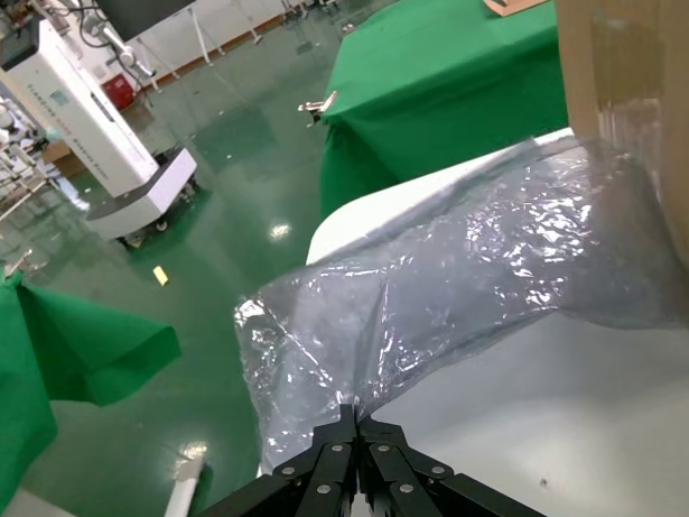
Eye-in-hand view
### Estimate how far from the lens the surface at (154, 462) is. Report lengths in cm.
I'd say 129.7 cm.

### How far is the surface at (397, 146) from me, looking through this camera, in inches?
The surface at (397, 146) sits about 28.0 in away.

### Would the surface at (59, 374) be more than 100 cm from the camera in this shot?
nope

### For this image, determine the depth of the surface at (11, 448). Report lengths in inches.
The depth is 27.5 in.

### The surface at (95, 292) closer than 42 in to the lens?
nope

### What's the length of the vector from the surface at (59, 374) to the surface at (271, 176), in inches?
Best guess: 77.1 in.

